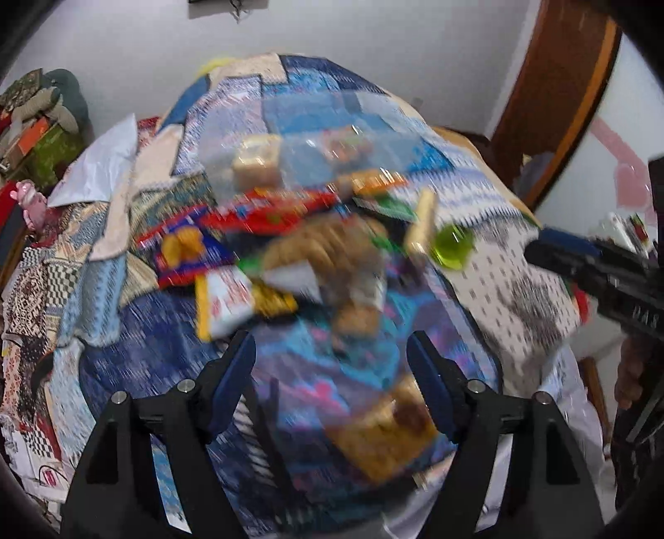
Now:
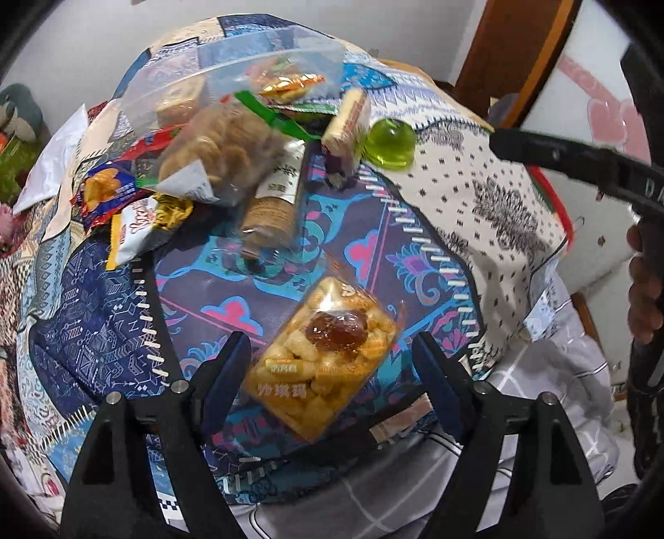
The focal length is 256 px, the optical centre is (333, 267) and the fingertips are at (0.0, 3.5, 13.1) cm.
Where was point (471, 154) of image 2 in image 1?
[513, 251]
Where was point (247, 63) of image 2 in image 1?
[321, 130]
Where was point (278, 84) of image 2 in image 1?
[365, 180]
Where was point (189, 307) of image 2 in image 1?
[284, 383]
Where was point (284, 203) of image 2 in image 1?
[375, 308]
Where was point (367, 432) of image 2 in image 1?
[410, 477]
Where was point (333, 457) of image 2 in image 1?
[381, 496]
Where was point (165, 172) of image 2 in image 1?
[270, 263]
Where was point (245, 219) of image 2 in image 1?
[340, 318]
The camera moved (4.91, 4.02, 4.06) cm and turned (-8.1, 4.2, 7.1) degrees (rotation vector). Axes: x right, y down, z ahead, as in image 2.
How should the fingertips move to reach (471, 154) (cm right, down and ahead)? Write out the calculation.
Match in image 1: (513, 251)
Lens distortion: too large to triangulate
Depth by eye ≈ 23.5 cm
Right of the camera ≈ 15.5 cm
Down from the camera ≈ -12.7 cm
Offset = (right, down, depth) − fingertips = (15.5, -12.7, 23.5) − (0.0, 3.5, 13.1) = (15.5, -16.2, 10.4) cm
Is that point where the fingertips would close? no
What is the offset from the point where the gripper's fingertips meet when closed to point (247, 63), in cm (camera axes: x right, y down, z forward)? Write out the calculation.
Match in image 1: (321, 130)
Lens distortion: too large to triangulate
Depth by eye ≈ 18.6 cm
Right of the camera ≈ -8.7 cm
Down from the camera ≈ -20.7 cm
Offset = (right, down, depth) − fingertips = (-8.7, -20.7, 18.6) − (0.0, 3.5, 13.1) = (-8.7, -24.2, 5.5) cm
Is that point where the fingertips would close? no
